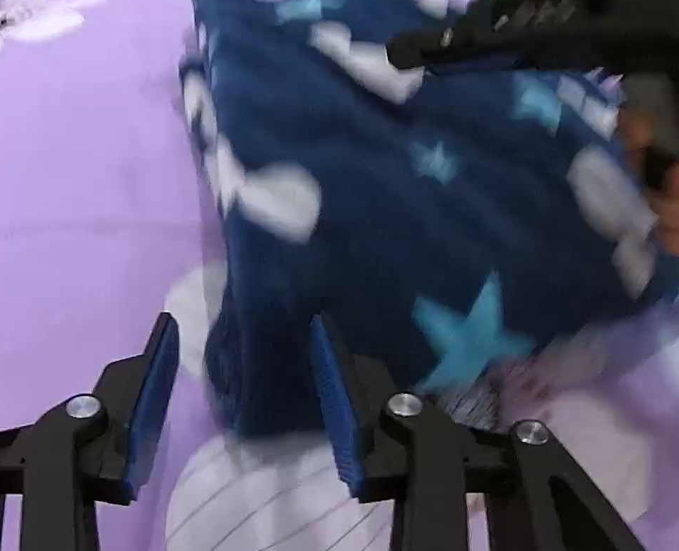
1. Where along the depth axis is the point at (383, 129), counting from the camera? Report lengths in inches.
roughly 7.5 in
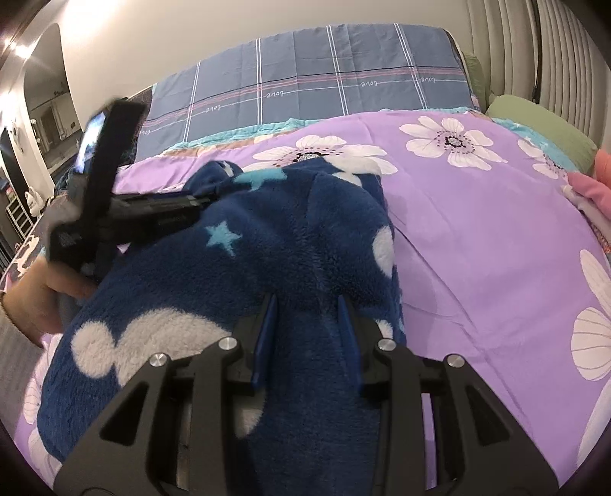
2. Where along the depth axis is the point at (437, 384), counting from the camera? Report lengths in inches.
roughly 2.4 in
